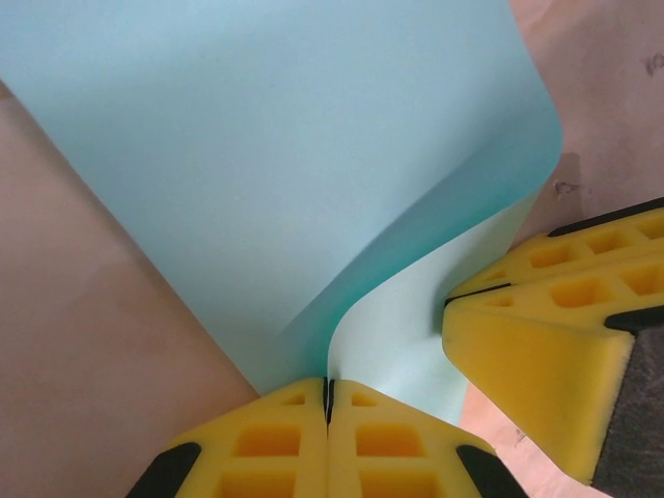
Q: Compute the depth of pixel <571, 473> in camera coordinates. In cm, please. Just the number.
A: 7.8
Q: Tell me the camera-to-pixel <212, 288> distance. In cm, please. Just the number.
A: 7.8
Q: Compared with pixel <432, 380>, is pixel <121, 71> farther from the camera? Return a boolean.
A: False
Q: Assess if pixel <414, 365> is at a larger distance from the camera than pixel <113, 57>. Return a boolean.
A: True
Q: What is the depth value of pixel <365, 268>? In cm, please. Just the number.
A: 9.2
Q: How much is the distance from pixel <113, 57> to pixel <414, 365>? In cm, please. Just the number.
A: 9.0
